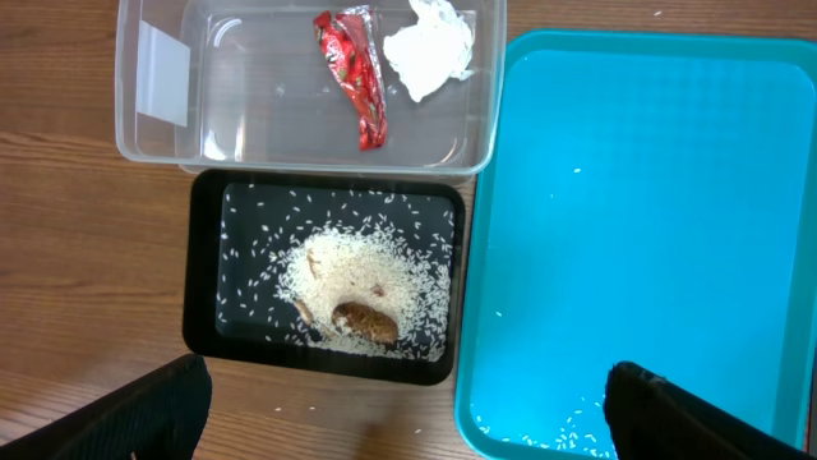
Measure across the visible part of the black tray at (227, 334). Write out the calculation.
Actual size ≈ 27.0 cm
Opposite edges: (188, 267), (460, 286)
Size in the image = √((460 − 188)² + (286 − 267)²) = 273 px
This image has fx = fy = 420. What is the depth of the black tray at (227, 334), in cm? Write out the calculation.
Distance from the camera = focal length × actual size / size in the image = 420 × 27.0 / 273 = 41.5 cm
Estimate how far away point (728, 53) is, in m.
0.369
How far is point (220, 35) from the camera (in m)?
0.434
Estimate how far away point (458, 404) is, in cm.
40.6
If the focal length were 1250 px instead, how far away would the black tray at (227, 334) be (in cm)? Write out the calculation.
Distance from the camera = focal length × actual size / size in the image = 1250 × 27.0 / 273 = 123.6 cm
